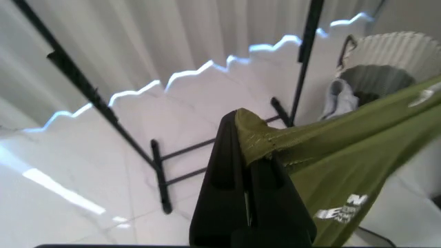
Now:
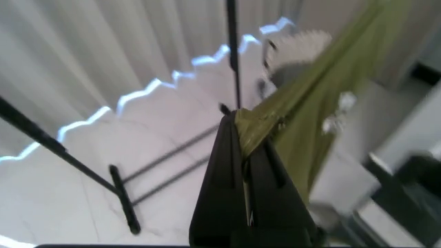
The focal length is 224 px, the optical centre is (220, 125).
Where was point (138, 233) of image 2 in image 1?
[169, 212]
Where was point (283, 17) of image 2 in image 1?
[361, 13]
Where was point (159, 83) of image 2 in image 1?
[211, 64]
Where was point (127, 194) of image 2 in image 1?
[164, 172]
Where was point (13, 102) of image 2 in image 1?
[77, 63]
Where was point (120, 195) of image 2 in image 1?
[158, 171]
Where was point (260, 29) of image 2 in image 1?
[332, 23]
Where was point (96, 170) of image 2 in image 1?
[139, 141]
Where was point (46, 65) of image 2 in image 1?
[110, 31]
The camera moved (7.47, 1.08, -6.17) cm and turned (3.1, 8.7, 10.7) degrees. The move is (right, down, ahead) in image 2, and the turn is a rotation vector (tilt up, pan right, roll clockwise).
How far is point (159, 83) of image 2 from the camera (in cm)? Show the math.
Same point in image 1: (211, 64)
Lens distortion: small
Corrected for the turn = (211, 64) rotated by (-3.1, -8.7, -10.7) degrees = (167, 82)
Parallax in x = 167 - 159 = 8 px, too small to triangulate
Depth ≈ 158.6 cm
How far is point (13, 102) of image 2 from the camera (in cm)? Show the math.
Same point in image 1: (77, 63)
Lens distortion: small
Corrected for the turn = (77, 63) rotated by (-3.1, -8.7, -10.7) degrees = (16, 103)
Parallax in x = 16 - 13 = 3 px, too small to triangulate
Depth ≈ 113.0 cm
